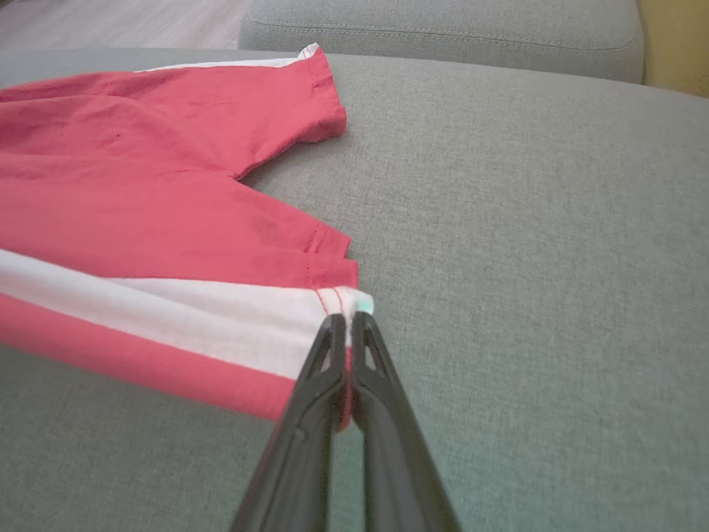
**In terms of distance from the camera, does pixel column 29, row 98 exceed pixel column 395, row 343? Answer yes or no.**
Yes

**In terms of distance from the camera, does pixel column 659, row 346 exceed pixel column 348, row 68? Answer yes or no.**
No

**In terms of distance from the camera, does pixel column 179, row 42 exceed pixel column 286, row 300? Answer yes or no.**
Yes

**How far from the camera would you say pixel column 516, row 80 is? Roughly is fine. Answer in a sentence.**
Measured from the camera, pixel column 516, row 80 is 14 in away.

**How far apart, point to point, are pixel column 29, row 98 and pixel column 286, row 300? Roughly is fine. Answer in a sentence.**
Measured point to point, pixel column 29, row 98 and pixel column 286, row 300 are 13 in apart.

**Taking depth into account, what's the distance between pixel column 179, row 42 and pixel column 348, row 68? Roughly is fine. Answer in a sentence.**
The actual distance between pixel column 179, row 42 and pixel column 348, row 68 is close to 47 in.

